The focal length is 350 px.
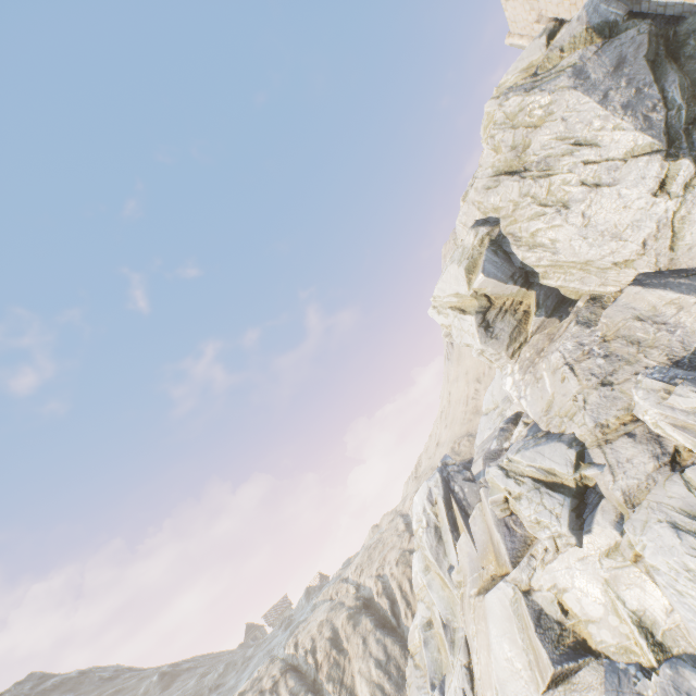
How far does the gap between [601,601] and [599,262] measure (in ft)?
49.9

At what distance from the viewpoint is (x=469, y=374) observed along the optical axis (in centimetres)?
5753

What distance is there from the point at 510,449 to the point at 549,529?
4.99 m

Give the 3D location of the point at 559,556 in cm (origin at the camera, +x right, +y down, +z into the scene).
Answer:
(929, 915, 1529)

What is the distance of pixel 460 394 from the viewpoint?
58.6m

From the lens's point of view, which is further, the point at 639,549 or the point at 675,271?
the point at 675,271

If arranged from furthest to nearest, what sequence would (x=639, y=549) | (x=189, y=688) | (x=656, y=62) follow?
(x=189, y=688) > (x=656, y=62) > (x=639, y=549)

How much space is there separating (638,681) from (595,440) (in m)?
8.22

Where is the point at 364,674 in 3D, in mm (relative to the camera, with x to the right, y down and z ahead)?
(1166, 22596, 24062)

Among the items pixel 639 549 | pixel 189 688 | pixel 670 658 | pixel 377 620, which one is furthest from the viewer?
pixel 189 688

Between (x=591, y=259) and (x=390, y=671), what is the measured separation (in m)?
28.3

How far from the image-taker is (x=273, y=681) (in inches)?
1195

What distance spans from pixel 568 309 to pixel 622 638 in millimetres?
15578

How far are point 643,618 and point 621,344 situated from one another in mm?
11024

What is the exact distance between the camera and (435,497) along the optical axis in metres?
24.5

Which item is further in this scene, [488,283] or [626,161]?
[488,283]

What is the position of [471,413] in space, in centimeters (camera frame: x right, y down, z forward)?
(1730, 922, 4878)

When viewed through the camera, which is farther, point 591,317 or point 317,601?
point 317,601

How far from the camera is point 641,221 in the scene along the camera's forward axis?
632 inches

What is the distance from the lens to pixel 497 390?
104 feet

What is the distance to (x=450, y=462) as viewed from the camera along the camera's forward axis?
2464 centimetres

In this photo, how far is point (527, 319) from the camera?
23.3m

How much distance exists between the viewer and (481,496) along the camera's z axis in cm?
2112
